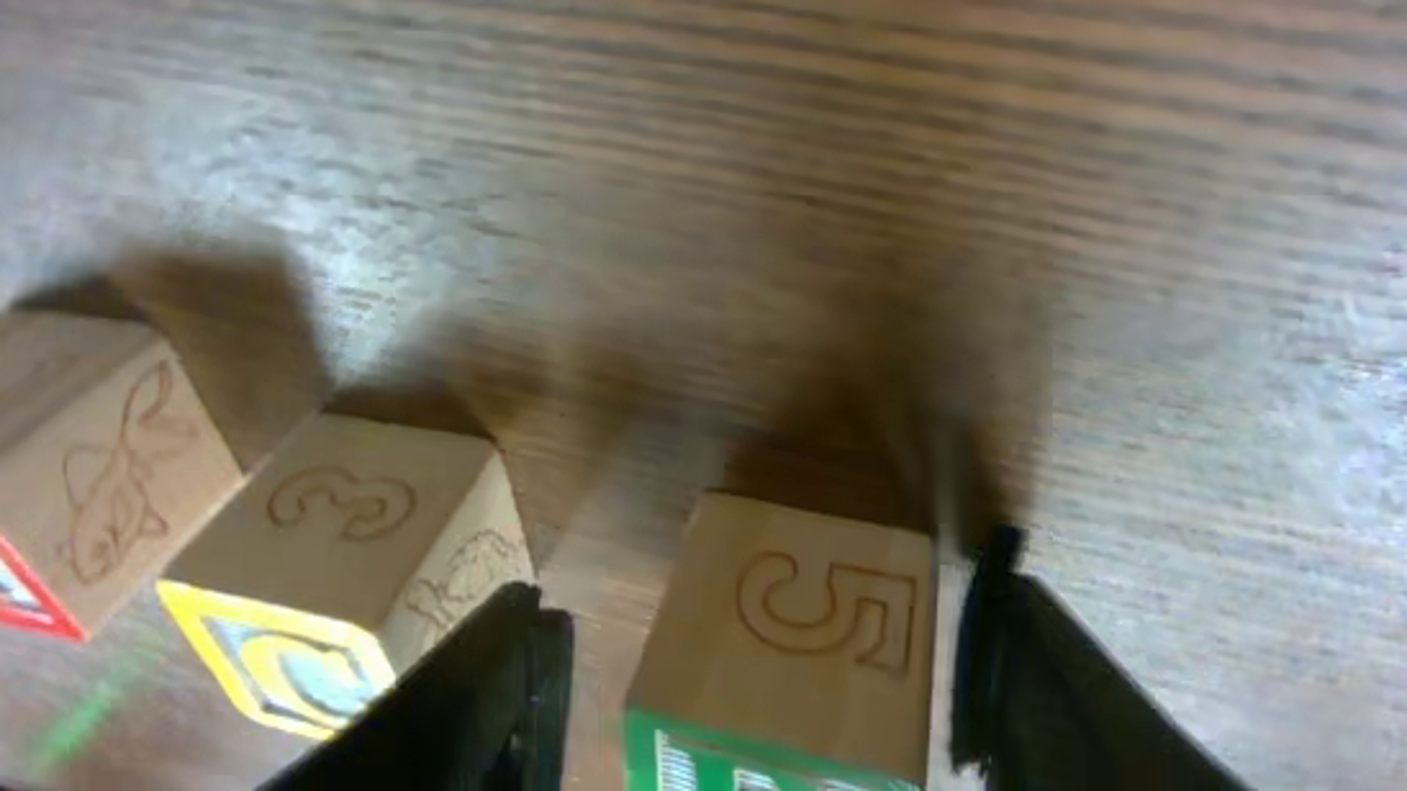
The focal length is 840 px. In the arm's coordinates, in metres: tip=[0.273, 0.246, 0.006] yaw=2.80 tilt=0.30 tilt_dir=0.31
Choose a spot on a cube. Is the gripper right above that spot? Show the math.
Cube: at (779, 697)
Where the gripper would land: (714, 631)
Offset right in the image ≈ 0.009 m
Offset up in the image ≈ 0.007 m (measured in the arm's xy plane; from this camera angle, the point appears below the landing spot)
Image right, in the arm's axes = (cos(yaw), sin(yaw)) = (cos(2.80), sin(2.80)) = (-0.942, 0.335)
Image up, in the arm's axes = (-sin(yaw), cos(yaw)) = (-0.335, -0.942)
Move = offset right × image right + offset up × image up = 0.009 × (-0.942, 0.335) + 0.007 × (-0.335, -0.942) = (-0.011, -0.004) m
Target = tip + move = (0.273, 0.246) + (-0.011, -0.004) = (0.262, 0.242) m
Length of the move = √((-0.011)² + (-0.004)²) = 0.012 m
Lined up (within 0.02 m)? 0.012 < 0.02, so yes
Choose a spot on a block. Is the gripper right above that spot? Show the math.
Block: at (360, 545)
Where the gripper would land: (714, 631)
Offset right in the image ≈ -0.041 m
Offset up in the image ≈ 0.007 m
Image right, in the arm's axes = (cos(yaw), sin(yaw)) = (cos(2.80), sin(2.80)) = (-0.942, 0.335)
Image up, in the arm's axes = (-sin(yaw), cos(yaw)) = (-0.335, -0.942)
Move = offset right × image right + offset up × image up = -0.041 × (-0.942, 0.335) + 0.007 × (-0.335, -0.942) = (0.036, -0.020) m
Target = tip + move = (0.273, 0.246) + (0.036, -0.020) = (0.309, 0.226) m
Length of the move = √(0.036² + (-0.020)²) = 0.041 m
Lined up (within 0.02 m)? 0.041 ≥ 0.02, so no
